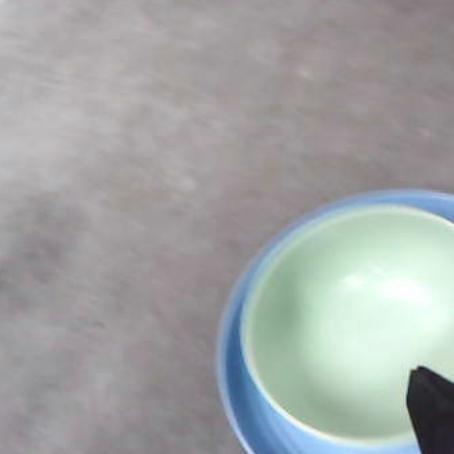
- L/R of the green bowl located at (376, 319) w.r.t. gripper: right
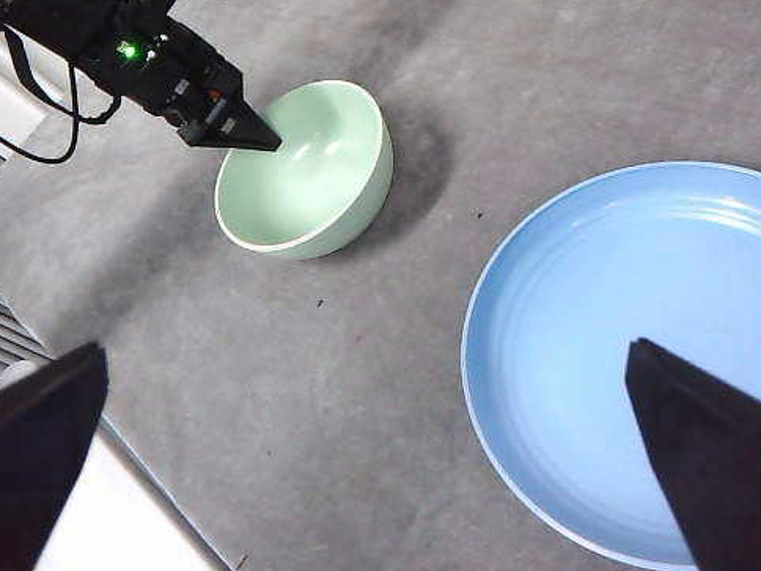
- L/R of the green bowl located at (308, 172) w.r.t. gripper: left
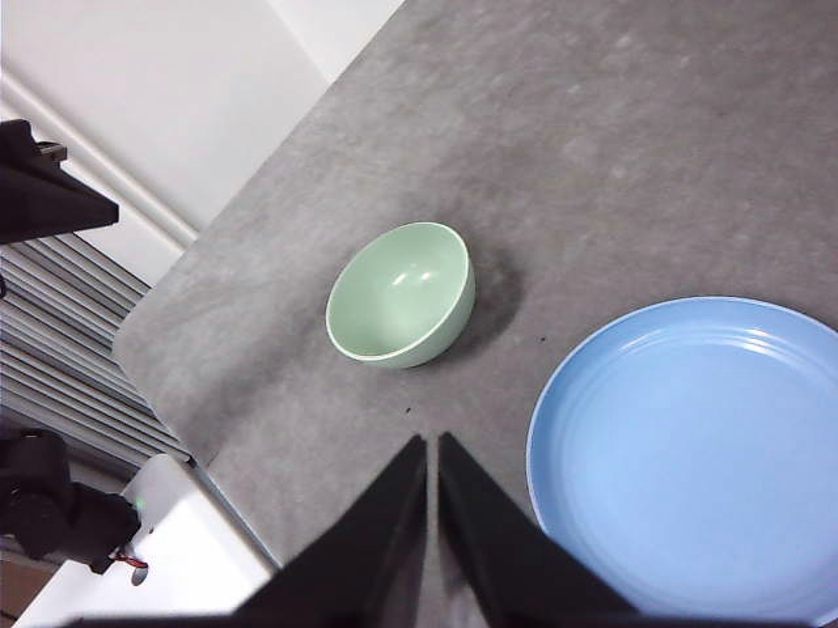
- L/R of the plate located at (695, 450) w.r.t. gripper: right
